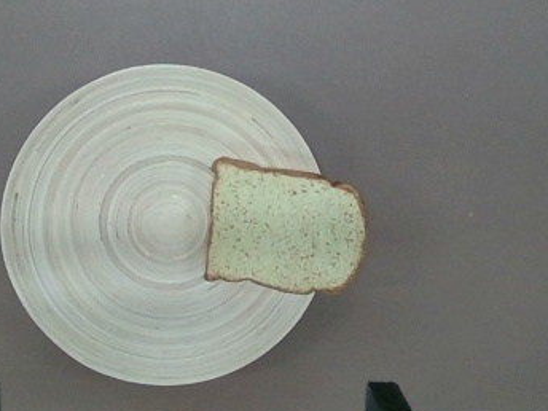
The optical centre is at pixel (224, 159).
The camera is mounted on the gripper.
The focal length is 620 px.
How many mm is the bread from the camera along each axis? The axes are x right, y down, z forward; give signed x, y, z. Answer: (55, 61, 552)
